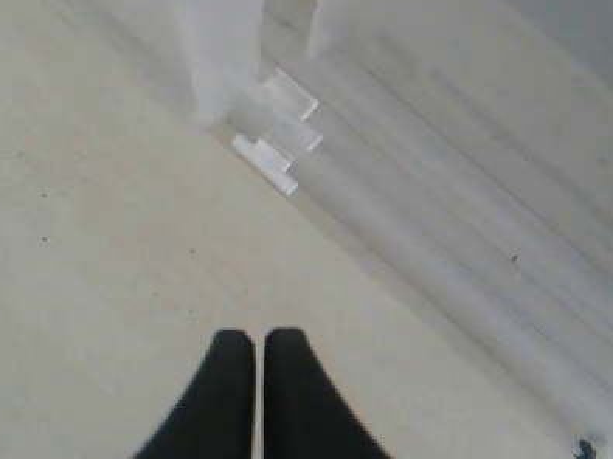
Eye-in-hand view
line length the spot at pixel (446, 172) to the spot at pixel (244, 67) (centimetres): 9.3
depth of the spot at pixel (132, 65) (centimetres): 31.4
depth reading for the spot at pixel (252, 314) (centimetres): 30.4
the spot at pixel (252, 314) → the spot at pixel (132, 65) length (centimetres): 11.4
